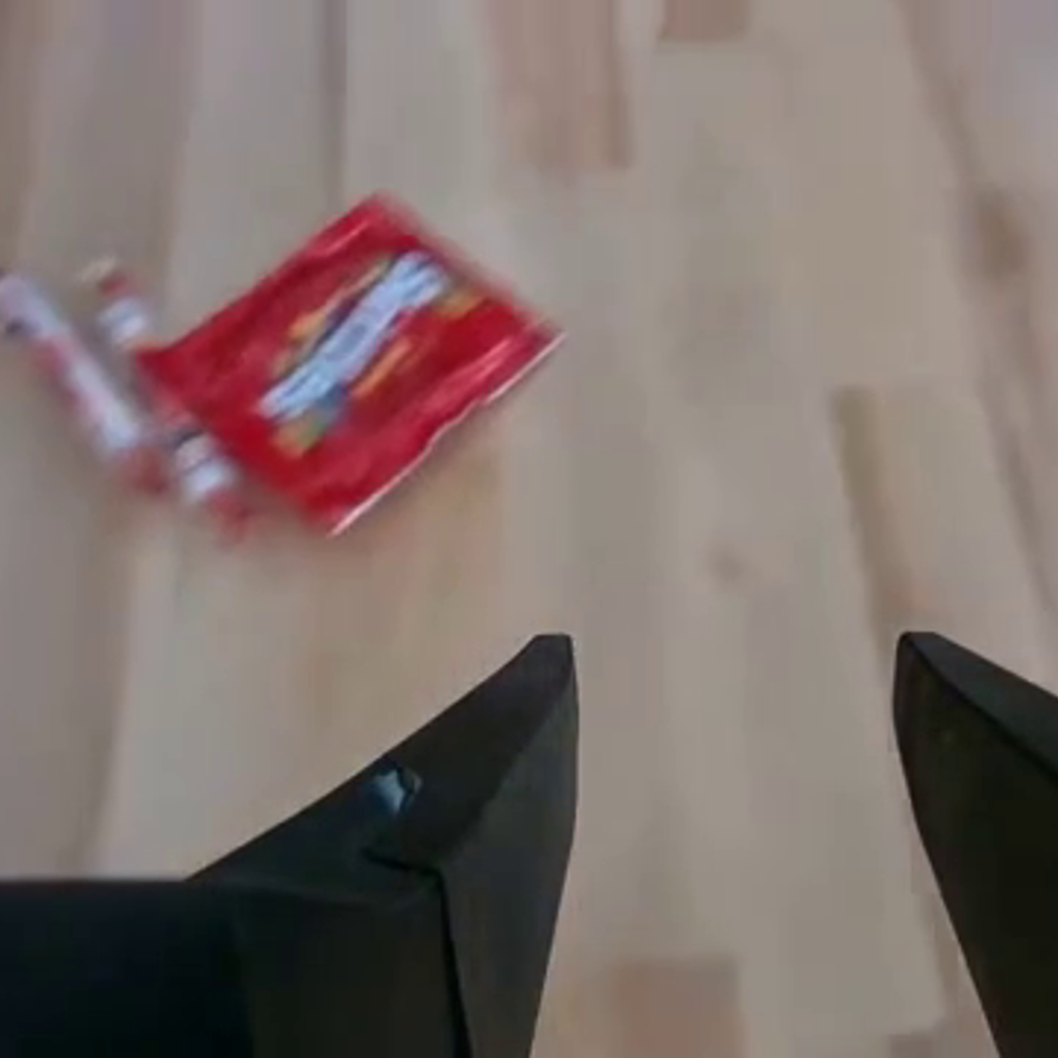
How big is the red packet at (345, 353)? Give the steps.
Actual size ≈ 8.0 cm
Edges: (230, 452), (458, 257)
Size in the image = sqrt((458 - 230)^2 + (452 - 257)^2) = 300 px
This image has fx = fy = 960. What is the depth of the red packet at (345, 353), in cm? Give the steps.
Distance from the camera = focal length * actual size / size in the image = 960 * 8.0 / 300 = 25.6 cm
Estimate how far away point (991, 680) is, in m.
0.09
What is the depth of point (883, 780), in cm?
22.0
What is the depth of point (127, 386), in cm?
24.2
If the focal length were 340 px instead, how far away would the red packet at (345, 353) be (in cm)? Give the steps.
Distance from the camera = focal length * actual size / size in the image = 340 * 8.0 / 300 = 9.1 cm
